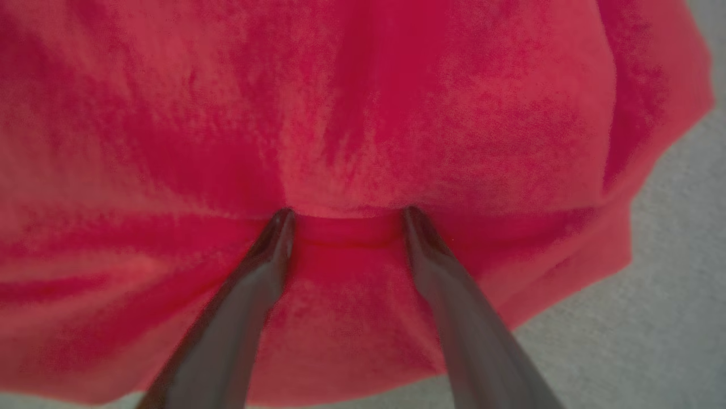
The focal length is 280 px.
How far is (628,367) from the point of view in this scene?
0.345 feet

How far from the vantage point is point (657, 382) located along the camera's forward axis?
106mm

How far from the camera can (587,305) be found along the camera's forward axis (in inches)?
4.12

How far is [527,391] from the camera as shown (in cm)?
4.8

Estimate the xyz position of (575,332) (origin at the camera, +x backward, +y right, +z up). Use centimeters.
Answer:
(-10.5, 8.4, -5.4)

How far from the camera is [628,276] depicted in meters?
0.106

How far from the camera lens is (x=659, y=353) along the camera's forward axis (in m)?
0.106

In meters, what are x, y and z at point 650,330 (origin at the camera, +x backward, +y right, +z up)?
(-0.106, 0.119, -0.056)

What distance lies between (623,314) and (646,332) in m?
0.014

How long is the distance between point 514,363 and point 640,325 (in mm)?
101

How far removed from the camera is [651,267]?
106mm

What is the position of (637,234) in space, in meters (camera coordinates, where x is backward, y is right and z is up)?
(-0.106, 0.111, -0.016)

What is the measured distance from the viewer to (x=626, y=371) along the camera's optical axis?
10.5 centimetres

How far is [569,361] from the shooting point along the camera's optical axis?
10.4 centimetres
